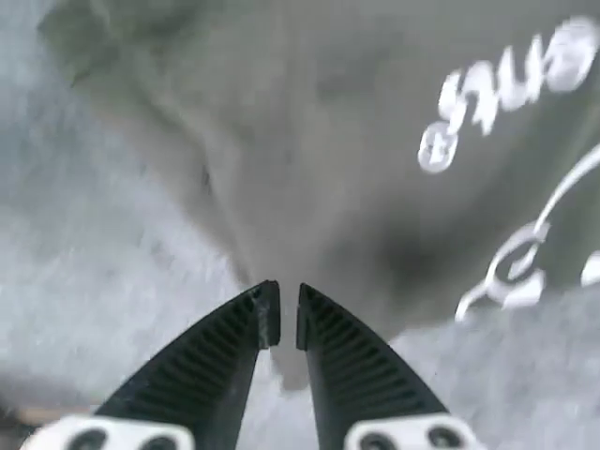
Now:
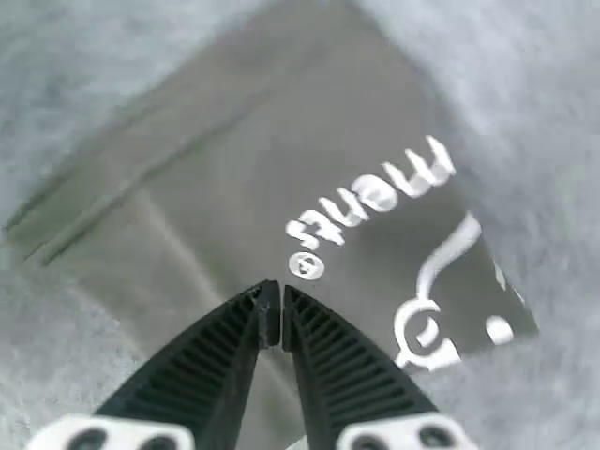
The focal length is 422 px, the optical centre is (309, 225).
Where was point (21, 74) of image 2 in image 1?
out of view
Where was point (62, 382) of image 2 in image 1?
[59, 269]
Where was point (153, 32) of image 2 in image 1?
out of view
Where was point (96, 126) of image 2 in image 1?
out of view
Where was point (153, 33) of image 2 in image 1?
out of view
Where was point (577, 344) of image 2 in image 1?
out of view
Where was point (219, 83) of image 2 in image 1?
out of view
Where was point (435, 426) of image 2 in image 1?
on the gripper
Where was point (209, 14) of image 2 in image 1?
out of view
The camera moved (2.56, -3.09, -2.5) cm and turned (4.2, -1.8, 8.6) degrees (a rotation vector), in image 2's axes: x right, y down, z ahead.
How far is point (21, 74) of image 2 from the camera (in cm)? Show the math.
Same point in image 1: out of view, so can't triangulate
Depth ≈ 16.6 cm
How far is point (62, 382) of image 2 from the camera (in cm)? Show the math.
Same point in image 1: (59, 269)
Lens distortion: small
Corrected for the turn = (59, 269) rotated by (-4.2, 1.8, -8.6) degrees = (85, 335)
Shift in y = 335 − 382 = -47 px
Pixels from centre = 335 − 225 = 110 px
Depth = (focal length × move down − pixels from centre × move ahead) ÷ shift = (422 × (-3.09) − 110 × (-2.5)) ÷ (-47) = (-1303.98 − (-275)) ÷ (-47) = -1028.98 ÷ (-47) = 21.9 cm
